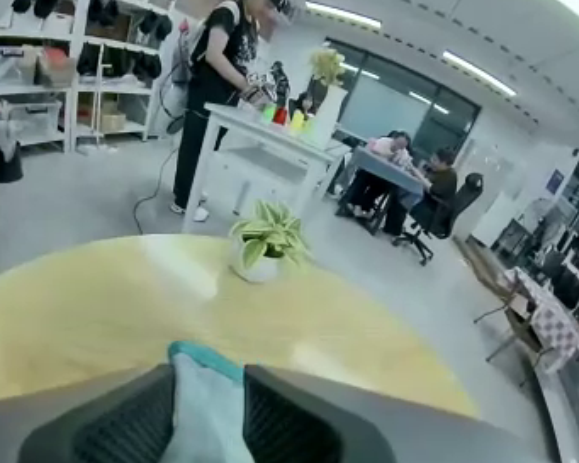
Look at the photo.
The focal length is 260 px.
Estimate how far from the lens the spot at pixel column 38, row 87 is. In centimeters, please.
Approx. 118.6 centimeters

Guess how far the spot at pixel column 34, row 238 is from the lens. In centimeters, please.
Approx. 93.5 centimeters

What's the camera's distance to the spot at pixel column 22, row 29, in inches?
Approx. 34.9 inches

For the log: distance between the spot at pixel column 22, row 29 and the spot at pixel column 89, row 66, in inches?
Approx. 26.1 inches

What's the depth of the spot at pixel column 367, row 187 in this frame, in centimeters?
Approx. 327.6 centimeters

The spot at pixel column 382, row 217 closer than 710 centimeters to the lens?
Yes

